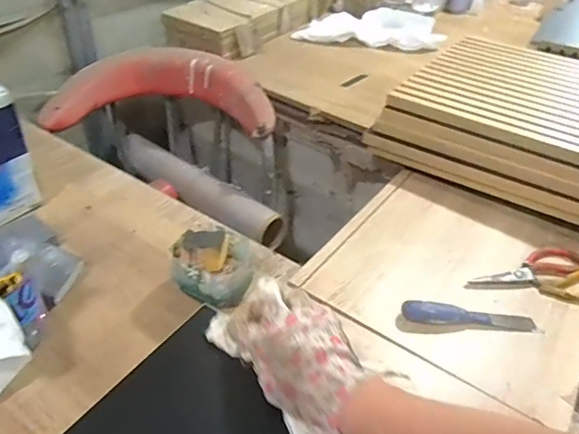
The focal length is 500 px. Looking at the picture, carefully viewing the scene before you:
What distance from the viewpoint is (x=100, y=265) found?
670 millimetres

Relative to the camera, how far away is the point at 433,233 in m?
0.79

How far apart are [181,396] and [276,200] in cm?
71.8

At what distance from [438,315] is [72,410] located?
1.445ft

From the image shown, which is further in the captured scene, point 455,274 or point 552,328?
point 455,274

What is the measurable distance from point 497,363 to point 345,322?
0.620ft

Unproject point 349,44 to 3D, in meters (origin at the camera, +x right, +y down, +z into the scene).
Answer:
(0.160, -0.459, 1.316)

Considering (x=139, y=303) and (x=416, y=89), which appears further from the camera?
(x=416, y=89)

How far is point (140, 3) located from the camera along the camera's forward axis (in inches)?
50.88

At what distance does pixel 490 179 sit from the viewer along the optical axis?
0.85 m

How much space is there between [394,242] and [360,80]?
21.68 inches

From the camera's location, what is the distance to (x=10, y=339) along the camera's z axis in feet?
1.57

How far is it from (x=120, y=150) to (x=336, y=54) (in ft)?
1.94

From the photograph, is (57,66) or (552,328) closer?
(552,328)

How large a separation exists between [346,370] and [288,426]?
0.219 ft

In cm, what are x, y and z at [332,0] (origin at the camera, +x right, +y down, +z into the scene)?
(12.9, -65.5, 149.7)

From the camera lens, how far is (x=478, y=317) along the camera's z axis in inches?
25.62

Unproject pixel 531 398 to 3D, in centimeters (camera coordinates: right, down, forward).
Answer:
(27.8, 21.0, 57.1)

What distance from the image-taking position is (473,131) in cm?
85.4

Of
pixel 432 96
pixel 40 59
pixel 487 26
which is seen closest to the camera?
pixel 432 96

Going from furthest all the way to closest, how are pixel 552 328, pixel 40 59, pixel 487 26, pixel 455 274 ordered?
1. pixel 487 26
2. pixel 40 59
3. pixel 455 274
4. pixel 552 328

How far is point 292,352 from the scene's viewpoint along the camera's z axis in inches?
15.73

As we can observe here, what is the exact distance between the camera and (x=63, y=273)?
62.6cm
